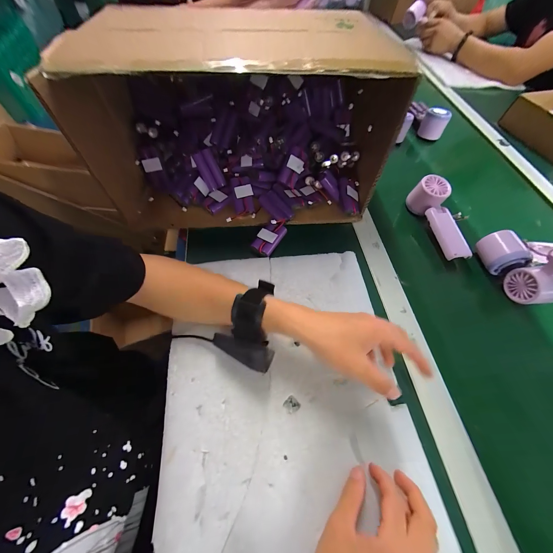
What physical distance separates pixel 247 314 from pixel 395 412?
0.691 ft

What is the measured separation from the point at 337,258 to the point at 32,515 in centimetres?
40.7

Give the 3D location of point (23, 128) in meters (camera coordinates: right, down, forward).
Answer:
(-0.686, -0.399, 0.655)

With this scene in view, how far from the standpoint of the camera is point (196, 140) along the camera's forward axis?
52.3cm

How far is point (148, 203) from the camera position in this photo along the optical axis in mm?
435

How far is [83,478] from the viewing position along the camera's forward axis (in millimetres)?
217

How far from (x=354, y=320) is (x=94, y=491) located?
0.29 m

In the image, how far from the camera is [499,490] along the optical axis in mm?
561

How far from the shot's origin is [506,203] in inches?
42.57

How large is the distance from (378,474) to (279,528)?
4.29 inches

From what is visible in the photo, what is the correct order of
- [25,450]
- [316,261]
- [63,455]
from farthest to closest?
1. [316,261]
2. [63,455]
3. [25,450]

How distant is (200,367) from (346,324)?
7.38 inches

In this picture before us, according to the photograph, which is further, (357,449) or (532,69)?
(532,69)

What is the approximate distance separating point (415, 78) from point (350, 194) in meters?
0.18

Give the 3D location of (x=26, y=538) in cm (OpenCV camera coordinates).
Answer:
(-17.7, 18.6, 17.2)

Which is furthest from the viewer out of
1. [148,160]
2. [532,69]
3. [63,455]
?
[532,69]

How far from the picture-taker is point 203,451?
0.26 m

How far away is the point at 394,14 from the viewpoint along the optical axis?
1.17 m

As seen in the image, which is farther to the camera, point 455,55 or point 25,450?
point 455,55

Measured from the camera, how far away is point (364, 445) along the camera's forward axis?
26.6 cm

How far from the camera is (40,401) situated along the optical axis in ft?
0.63

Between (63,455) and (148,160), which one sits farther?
(148,160)

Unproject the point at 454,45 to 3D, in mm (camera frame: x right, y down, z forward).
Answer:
(632, -822, 860)
